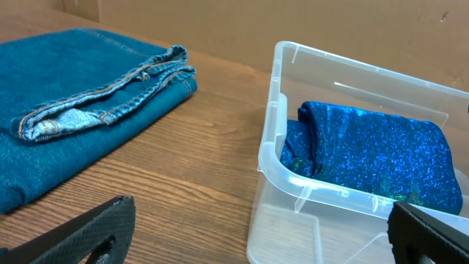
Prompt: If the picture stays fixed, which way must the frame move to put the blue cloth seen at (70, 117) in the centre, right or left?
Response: Left.

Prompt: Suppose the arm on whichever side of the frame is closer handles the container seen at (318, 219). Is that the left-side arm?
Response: No.

